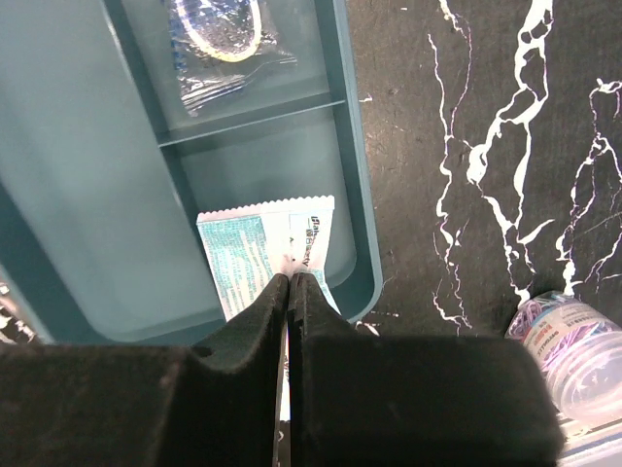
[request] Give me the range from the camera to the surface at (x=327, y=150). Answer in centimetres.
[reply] About 17.9 cm.
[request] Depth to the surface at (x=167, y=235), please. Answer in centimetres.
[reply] About 18.4 cm.
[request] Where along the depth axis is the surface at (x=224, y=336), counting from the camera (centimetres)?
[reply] About 8.2 cm.
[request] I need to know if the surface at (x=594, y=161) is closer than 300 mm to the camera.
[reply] Yes.
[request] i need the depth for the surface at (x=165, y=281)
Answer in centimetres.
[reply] About 19.5 cm.
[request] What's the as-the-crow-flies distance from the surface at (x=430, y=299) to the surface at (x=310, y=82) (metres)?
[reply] About 0.146 m.
